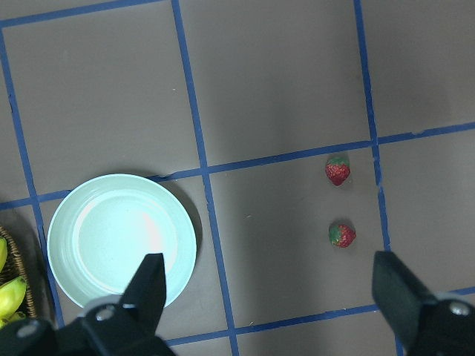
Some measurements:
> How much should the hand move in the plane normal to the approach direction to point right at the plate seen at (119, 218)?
left: 18.2 centimetres, down: 7.8 centimetres
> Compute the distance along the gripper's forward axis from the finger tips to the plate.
28.7 centimetres
